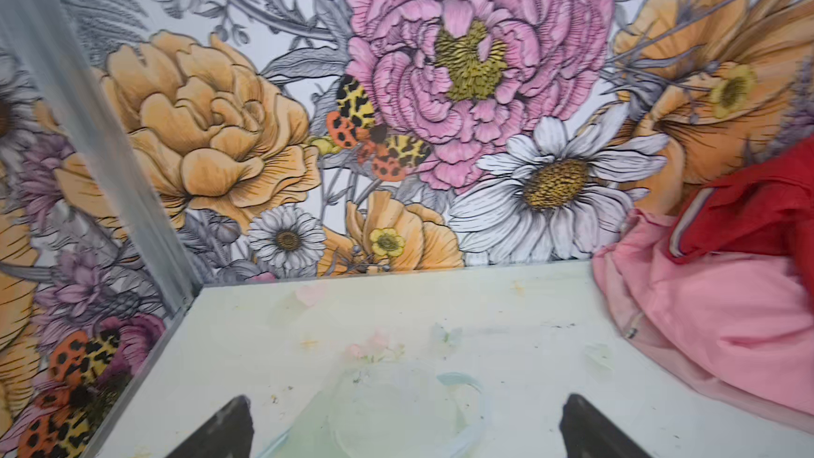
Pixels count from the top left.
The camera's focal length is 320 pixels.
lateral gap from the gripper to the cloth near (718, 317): Right 35 cm.
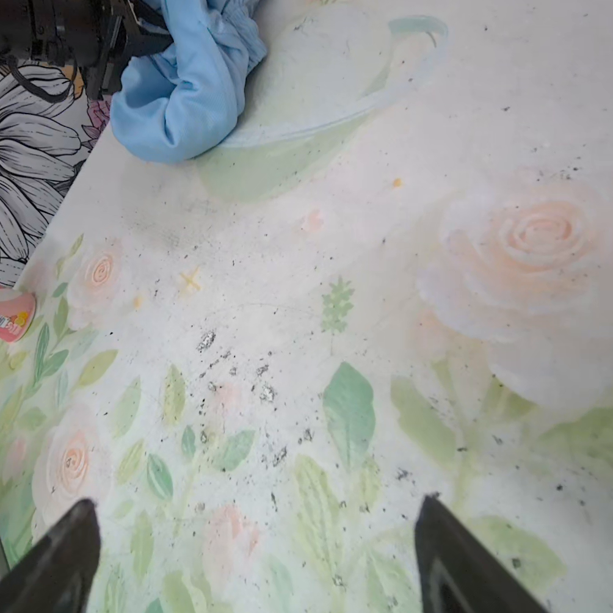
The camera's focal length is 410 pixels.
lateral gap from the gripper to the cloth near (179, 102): Left 6 cm.
